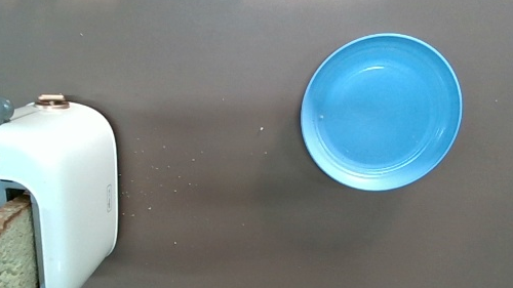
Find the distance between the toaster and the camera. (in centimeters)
40 cm
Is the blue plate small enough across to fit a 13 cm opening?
no
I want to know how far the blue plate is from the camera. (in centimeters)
51 cm
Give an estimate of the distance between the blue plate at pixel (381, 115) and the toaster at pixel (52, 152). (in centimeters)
39 cm
